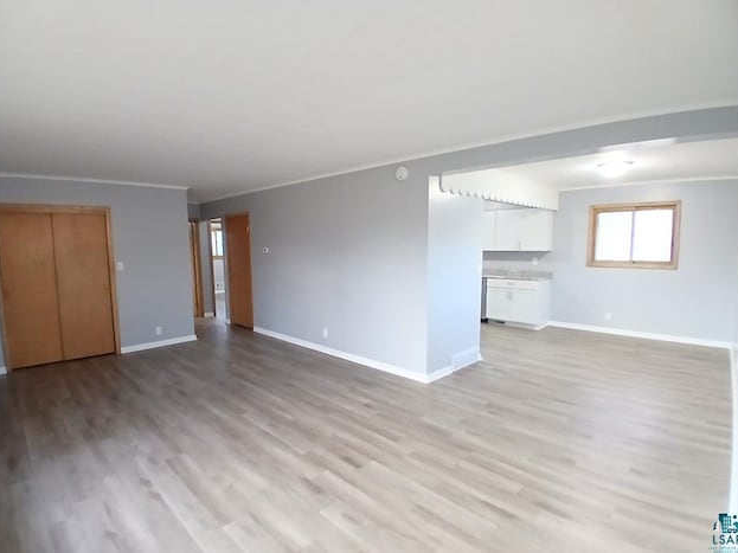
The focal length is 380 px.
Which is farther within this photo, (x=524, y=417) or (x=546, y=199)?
(x=546, y=199)

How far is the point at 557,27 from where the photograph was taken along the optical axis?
159 centimetres

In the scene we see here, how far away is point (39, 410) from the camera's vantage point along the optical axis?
3496 mm

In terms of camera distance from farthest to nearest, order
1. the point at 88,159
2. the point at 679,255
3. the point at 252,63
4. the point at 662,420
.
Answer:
1. the point at 679,255
2. the point at 88,159
3. the point at 662,420
4. the point at 252,63

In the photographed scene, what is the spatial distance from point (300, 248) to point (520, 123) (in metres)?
3.45

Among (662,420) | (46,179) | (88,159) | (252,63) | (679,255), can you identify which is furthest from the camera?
(679,255)

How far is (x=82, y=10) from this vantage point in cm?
143

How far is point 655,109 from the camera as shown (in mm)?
2481

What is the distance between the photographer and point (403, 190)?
4.12 metres

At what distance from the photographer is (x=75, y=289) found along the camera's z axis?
502 cm

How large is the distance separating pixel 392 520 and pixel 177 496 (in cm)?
130

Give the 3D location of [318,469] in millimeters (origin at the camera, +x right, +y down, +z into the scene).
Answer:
(-342, 1301, 2553)

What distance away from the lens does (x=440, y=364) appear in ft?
14.0

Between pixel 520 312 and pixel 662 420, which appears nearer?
pixel 662 420

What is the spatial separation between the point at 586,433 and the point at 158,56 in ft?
12.3

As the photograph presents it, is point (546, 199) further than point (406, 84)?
Yes

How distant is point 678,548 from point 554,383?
7.49 feet

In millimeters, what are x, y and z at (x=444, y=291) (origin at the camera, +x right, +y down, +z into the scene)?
(848, 173, 4242)

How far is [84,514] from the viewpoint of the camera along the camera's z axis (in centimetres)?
215

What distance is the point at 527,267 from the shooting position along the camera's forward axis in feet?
23.8

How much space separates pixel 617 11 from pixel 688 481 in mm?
2719

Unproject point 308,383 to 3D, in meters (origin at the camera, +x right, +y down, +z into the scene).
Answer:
(-0.66, 1.16, 4.13)

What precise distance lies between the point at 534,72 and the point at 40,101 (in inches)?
113
